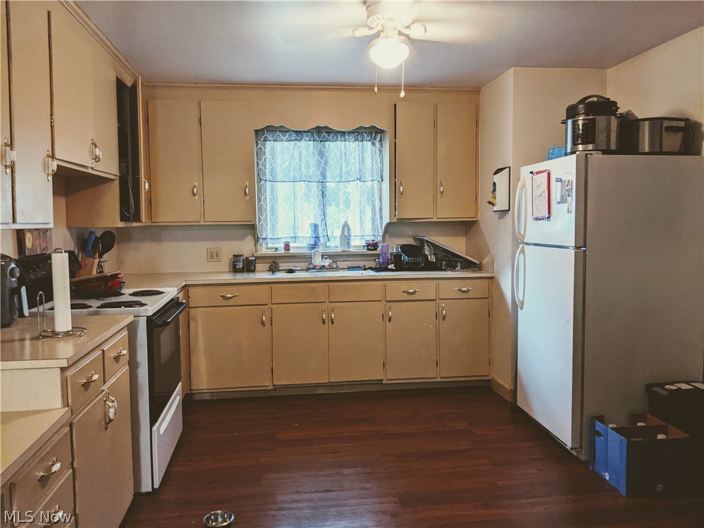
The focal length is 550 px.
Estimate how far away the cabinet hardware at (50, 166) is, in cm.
235.5
